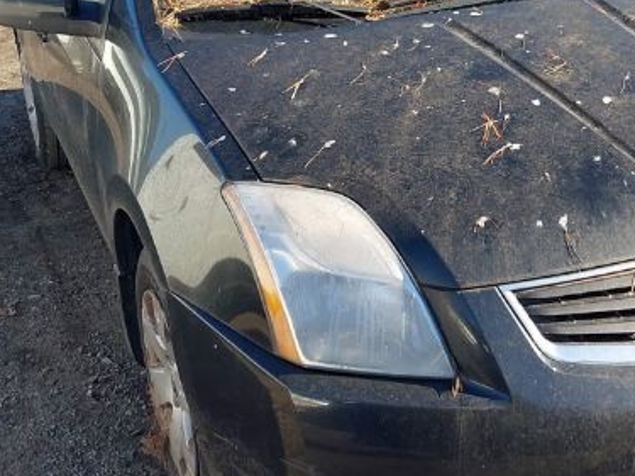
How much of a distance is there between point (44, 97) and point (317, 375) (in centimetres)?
270

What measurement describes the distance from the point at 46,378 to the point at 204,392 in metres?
1.41

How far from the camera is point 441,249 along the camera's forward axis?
1963 mm

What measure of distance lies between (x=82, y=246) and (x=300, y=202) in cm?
250

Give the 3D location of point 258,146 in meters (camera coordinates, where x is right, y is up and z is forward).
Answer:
(-0.12, 0.19, 2.24)

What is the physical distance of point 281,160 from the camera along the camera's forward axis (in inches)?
86.1

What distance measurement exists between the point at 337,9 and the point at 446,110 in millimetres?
635

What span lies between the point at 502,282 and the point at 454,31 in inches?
37.3

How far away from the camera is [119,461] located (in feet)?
9.92

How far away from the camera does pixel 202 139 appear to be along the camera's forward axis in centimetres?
231

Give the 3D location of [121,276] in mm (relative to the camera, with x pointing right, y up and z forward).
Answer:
(-496, -94, 2896)

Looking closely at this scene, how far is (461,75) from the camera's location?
2427mm

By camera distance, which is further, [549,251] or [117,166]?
[117,166]

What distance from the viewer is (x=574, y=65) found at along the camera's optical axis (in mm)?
2439

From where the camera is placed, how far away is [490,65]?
246 centimetres

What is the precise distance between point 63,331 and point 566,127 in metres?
2.14

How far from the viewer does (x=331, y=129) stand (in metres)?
2.26

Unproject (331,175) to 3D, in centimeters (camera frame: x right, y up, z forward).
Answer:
(3, 12, 213)

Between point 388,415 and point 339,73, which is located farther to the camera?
point 339,73

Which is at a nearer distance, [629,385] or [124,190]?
[629,385]

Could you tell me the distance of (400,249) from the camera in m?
1.99
